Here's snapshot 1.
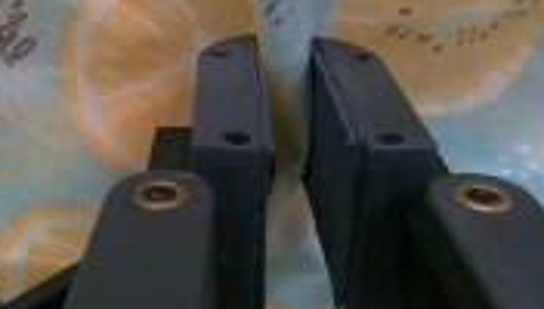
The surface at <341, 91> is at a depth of 4 inches.
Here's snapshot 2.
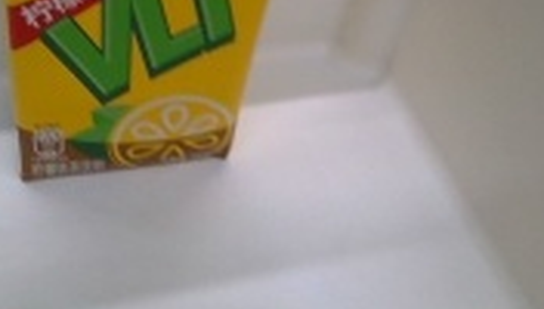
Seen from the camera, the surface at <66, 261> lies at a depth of 7 inches.
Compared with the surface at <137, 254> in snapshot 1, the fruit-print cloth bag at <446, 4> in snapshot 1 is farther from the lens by 2 inches.
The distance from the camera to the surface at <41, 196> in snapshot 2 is 8 inches.
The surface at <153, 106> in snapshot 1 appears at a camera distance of 5 inches.
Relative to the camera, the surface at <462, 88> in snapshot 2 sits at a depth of 8 inches.
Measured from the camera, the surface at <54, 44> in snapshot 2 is 6 inches away.
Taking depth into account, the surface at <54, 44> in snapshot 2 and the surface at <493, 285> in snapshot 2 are 5 inches apart.
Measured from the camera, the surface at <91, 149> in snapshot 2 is 7 inches away.
